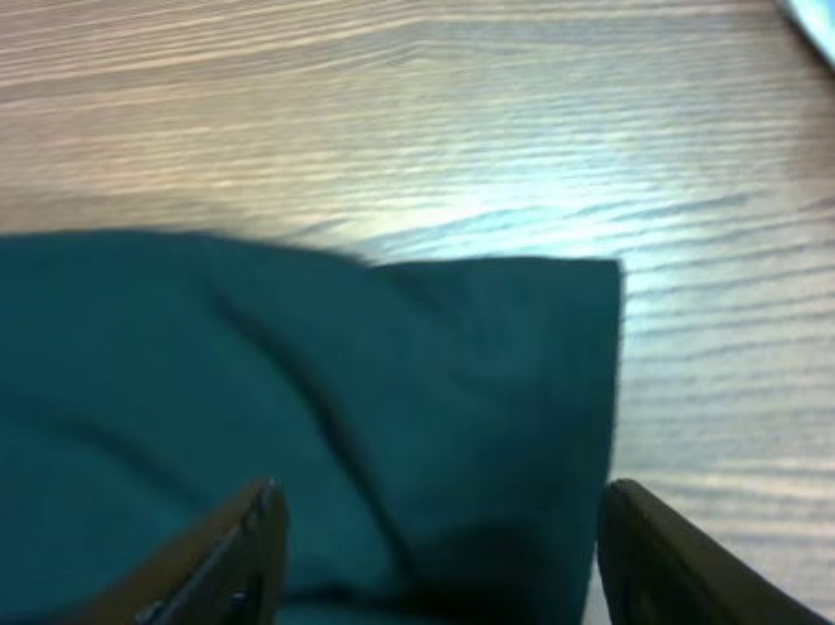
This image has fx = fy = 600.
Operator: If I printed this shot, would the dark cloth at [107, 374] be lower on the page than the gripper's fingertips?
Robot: No.
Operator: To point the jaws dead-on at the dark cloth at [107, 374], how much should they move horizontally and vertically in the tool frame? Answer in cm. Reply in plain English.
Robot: The in-plane displacement from the gripper axis to the dark cloth at [107, 374] amounts to 16.6cm left and 8.8cm down.
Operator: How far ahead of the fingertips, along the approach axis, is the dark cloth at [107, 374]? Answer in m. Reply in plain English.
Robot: In the pointing direction, the distance still to close between the jaws and the dark cloth at [107, 374] is 0.178m.
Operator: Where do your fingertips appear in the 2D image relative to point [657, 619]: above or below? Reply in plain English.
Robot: The fingertips appear above point [657, 619] in the 2D image.
